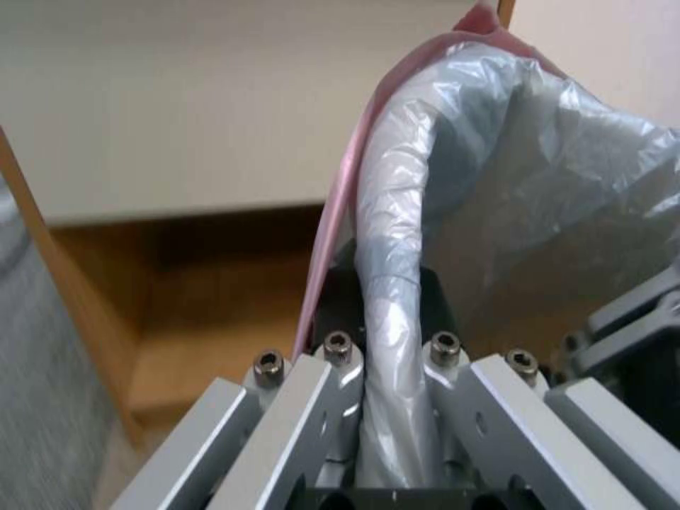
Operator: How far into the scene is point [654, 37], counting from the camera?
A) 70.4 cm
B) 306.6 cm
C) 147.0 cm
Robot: A
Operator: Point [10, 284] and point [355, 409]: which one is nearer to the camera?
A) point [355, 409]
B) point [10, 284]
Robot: A
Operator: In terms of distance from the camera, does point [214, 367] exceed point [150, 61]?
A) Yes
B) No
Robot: A
